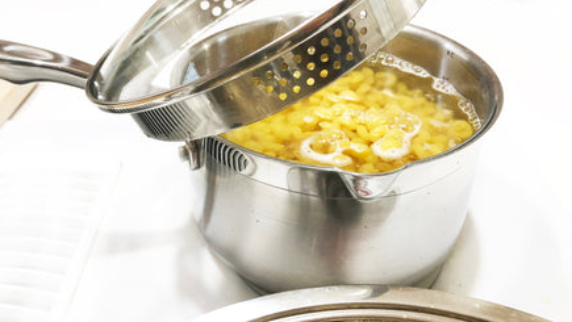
The straight-line distance between pixel (353, 180) and the stainless steel saucepan located at (338, 201) is 2 centimeters.
The straight-line distance between pixel (501, 195) and pixel (239, 117) is 21 centimeters.
The z-distance from the camera to the stainless steel saucepan located at (338, 201) is 40 centimeters.
The estimated depth of pixel (501, 195) from the camera is 52 centimeters.
Looking through the camera, pixel (239, 117) is about 39 centimeters away.
As far as I can tell, pixel (367, 218) is 41 centimeters from the camera.
